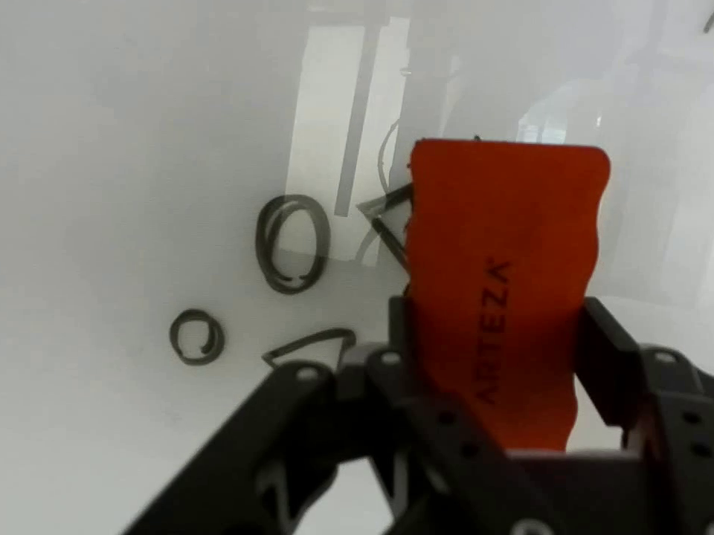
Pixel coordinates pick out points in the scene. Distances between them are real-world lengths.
Point (64, 264) and point (300, 38) are 0.18 m apart.
Point (476, 114) has a depth from the camera of 0.25 m.
The straight-line distance between point (436, 442) and point (476, 114) is 0.20 m.
Weighing point (436, 442) against point (126, 293) for camera distance, the nearer is point (436, 442).
